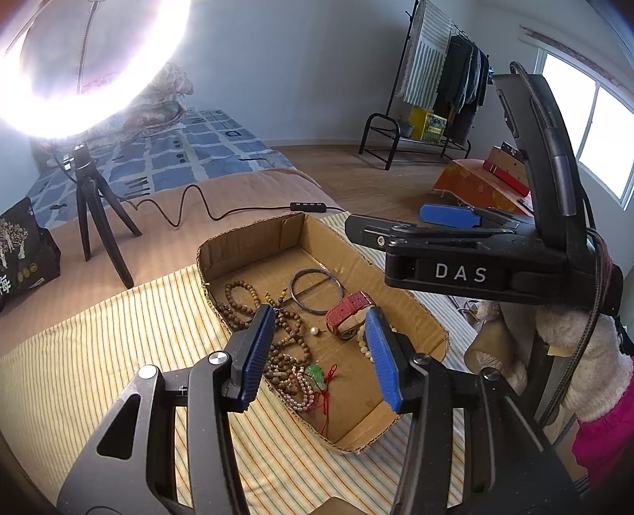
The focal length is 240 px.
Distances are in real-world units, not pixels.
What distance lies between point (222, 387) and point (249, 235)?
25.2cm

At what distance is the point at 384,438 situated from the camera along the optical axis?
188 millimetres

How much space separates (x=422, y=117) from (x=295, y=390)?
216.3 cm

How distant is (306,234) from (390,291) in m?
0.147

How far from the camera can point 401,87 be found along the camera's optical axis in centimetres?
145.0

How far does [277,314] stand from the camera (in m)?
0.273

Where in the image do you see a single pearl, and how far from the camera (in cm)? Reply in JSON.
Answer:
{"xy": [314, 330], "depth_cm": 27.2}

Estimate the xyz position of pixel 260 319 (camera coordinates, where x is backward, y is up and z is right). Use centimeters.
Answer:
(-10.4, -3.1, -2.5)

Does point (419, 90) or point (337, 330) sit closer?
point (337, 330)

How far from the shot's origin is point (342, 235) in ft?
1.386

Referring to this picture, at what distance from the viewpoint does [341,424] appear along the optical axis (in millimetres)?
194

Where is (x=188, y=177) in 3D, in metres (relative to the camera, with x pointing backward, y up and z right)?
(-0.531, 0.181, -0.322)

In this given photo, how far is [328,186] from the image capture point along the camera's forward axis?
1.319 meters

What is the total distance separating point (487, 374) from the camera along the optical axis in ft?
0.206

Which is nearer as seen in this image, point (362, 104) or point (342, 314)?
point (342, 314)

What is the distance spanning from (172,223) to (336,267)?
0.295m

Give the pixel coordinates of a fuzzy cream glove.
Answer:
(587, 357)

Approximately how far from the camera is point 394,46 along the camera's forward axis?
150.9 cm

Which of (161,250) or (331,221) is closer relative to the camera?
(161,250)
